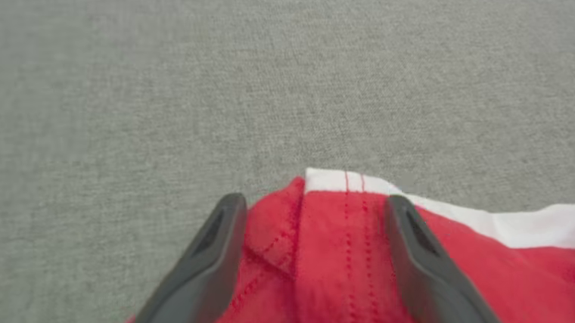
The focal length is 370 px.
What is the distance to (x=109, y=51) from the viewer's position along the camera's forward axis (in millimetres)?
167

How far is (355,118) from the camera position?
0.149m

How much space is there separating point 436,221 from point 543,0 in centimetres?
18.1

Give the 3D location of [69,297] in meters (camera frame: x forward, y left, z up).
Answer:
(0.108, 0.061, -0.038)

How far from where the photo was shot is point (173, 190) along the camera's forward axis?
12.9 centimetres

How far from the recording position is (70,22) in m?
0.179

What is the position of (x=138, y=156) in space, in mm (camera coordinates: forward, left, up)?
(136, 52, 2)

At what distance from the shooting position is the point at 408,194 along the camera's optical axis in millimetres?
129

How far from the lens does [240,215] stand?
0.322 ft

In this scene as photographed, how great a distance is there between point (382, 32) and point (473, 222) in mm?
106

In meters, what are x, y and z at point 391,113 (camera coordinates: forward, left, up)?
(0.151, -0.043, 0.020)

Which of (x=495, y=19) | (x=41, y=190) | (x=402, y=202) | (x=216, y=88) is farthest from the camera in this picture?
(x=495, y=19)

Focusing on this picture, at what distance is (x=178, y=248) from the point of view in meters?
0.117

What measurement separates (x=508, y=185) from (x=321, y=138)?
7.3 centimetres

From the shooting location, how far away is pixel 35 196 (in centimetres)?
12.6

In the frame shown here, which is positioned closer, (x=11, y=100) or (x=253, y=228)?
(x=253, y=228)

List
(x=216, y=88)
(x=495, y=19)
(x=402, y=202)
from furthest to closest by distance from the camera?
(x=495, y=19) > (x=216, y=88) > (x=402, y=202)

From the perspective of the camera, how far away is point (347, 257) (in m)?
0.103

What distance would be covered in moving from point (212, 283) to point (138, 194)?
0.201 feet

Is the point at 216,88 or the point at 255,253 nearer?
the point at 255,253

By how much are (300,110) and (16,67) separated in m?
0.116

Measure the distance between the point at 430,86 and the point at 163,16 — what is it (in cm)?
12.7

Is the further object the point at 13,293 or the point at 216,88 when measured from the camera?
the point at 216,88
